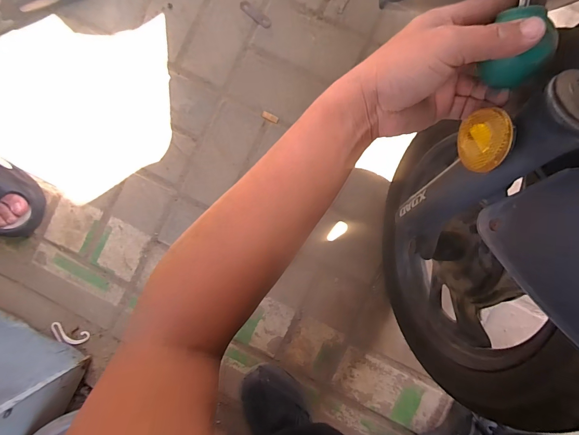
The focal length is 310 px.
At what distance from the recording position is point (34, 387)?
464 millimetres

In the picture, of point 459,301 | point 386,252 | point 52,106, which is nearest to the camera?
point 459,301

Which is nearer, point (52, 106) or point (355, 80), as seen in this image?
point (355, 80)

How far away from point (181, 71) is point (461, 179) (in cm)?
50.7

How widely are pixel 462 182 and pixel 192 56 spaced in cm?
51.1

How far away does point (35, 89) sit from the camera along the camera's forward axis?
2.393 ft

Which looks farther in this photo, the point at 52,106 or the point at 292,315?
the point at 52,106

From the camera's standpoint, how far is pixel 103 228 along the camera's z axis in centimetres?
57.8

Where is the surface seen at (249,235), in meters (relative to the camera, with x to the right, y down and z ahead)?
(-0.028, 0.013, 0.222)

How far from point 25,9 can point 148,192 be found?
390 mm

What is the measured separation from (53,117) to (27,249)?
1.293 feet

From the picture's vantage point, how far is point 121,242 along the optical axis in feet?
1.90

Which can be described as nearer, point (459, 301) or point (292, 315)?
point (459, 301)

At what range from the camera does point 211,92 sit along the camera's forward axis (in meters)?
0.57

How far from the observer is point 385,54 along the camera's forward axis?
21.5cm

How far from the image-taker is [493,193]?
27.1cm

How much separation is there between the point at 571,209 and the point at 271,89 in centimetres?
47.3

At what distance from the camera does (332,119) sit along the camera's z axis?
8.83 inches

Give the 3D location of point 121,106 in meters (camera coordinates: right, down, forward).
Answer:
(-0.492, -0.325, 0.918)

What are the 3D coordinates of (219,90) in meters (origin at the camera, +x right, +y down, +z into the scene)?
(-0.128, -0.231, 0.570)

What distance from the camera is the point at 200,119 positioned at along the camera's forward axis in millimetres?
573

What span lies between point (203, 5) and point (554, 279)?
0.65 meters

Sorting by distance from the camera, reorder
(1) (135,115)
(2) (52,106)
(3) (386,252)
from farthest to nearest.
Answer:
(1) (135,115)
(2) (52,106)
(3) (386,252)
